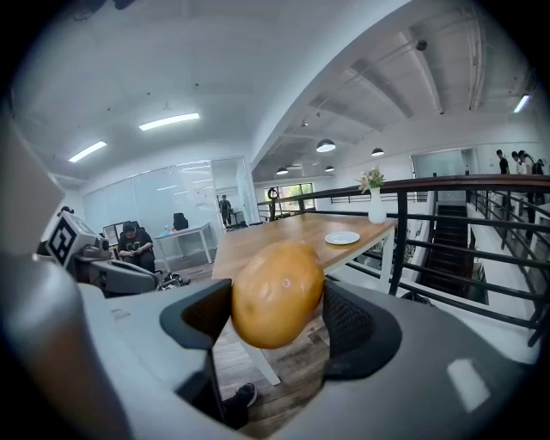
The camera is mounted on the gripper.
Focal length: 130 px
(1) Is pixel [281, 223] in front of pixel [191, 167], as seen from the camera? (Y/N)
Solution: Y
(2) Is it the case that pixel [265, 302] is closer to the camera than pixel [279, 233]? (Y/N)
Solution: Y
(3) how far behind pixel [361, 272], depth-wise, is pixel [216, 139]? Measure in cm. Answer in a sentence.
Solution: The range offset of pixel [216, 139] beyond pixel [361, 272] is 193.3 cm.
(4) For this image, is pixel [247, 137] less than 200 cm away from the camera? (Y/N)
Solution: N
(5) Taking depth into account, what's the distance between pixel [281, 223] and pixel [265, 302]? Measure in cm. Answer in a sentence.
Solution: distance from pixel [281, 223] to pixel [265, 302] is roughly 111.1 cm
